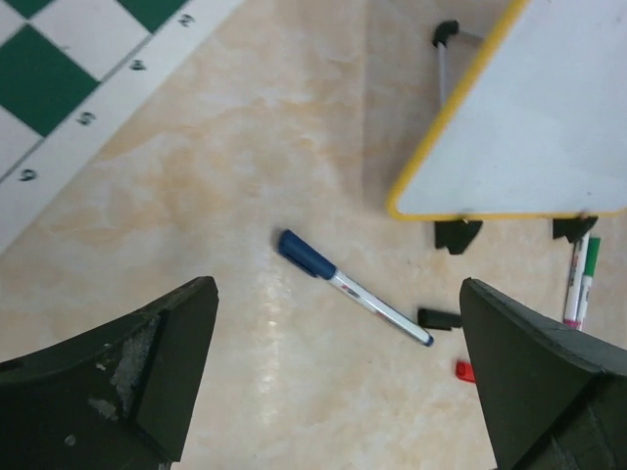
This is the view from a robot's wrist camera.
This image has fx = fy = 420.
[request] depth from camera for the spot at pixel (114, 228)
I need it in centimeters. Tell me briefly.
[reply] Estimated at 21.6 cm.
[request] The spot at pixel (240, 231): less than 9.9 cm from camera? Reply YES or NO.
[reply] NO
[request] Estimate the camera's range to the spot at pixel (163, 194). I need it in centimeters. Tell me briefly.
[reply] About 22.6 cm.
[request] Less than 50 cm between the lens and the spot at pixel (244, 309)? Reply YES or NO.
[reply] YES
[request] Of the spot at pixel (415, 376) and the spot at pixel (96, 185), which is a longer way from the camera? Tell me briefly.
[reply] My answer is the spot at pixel (415, 376).
